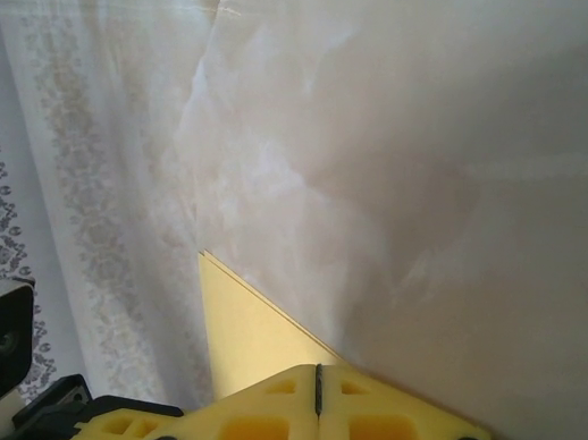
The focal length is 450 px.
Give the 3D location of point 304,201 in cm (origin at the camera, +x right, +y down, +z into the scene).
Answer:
(0.2, -0.4, 9.3)

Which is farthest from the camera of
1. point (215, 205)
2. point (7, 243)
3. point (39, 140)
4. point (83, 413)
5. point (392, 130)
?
point (7, 243)

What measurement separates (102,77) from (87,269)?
235 millimetres

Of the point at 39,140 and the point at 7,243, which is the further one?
the point at 7,243

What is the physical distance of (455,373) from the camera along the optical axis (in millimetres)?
68

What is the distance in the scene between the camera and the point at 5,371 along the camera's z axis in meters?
0.173

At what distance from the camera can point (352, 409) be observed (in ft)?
0.233

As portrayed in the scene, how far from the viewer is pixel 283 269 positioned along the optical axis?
0.351 feet

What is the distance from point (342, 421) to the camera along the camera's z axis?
6.8cm

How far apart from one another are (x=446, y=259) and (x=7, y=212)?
72.5 centimetres

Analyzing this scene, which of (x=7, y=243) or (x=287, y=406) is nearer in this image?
(x=287, y=406)

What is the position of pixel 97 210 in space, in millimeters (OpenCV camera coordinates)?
(-129, -6, 299)

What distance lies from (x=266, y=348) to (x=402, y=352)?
55mm

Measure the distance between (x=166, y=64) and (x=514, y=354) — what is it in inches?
5.03

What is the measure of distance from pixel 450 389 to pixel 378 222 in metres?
0.029

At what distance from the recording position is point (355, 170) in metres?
0.078

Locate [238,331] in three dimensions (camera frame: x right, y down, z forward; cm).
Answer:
(-1.7, 3.4, 13.8)

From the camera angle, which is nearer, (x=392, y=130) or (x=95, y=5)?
(x=392, y=130)

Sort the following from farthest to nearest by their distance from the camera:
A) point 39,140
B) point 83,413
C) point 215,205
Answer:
point 39,140 → point 83,413 → point 215,205

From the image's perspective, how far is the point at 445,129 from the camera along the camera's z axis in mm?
61

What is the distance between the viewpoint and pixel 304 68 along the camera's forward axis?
0.084m

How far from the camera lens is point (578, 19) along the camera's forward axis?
0.145 feet

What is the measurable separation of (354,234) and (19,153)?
71.1 cm
